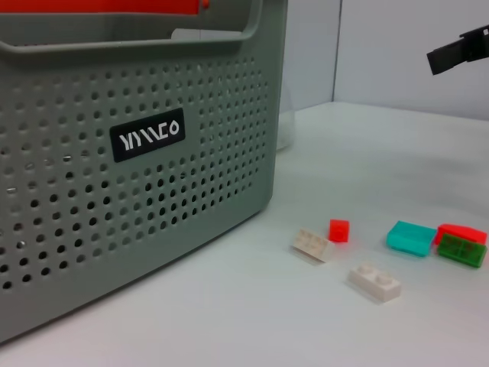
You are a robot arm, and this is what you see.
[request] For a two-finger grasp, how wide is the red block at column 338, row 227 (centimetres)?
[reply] 1.5 cm.
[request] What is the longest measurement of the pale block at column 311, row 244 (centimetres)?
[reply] 3.1 cm.
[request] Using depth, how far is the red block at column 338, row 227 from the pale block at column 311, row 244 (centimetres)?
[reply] 3.5 cm.
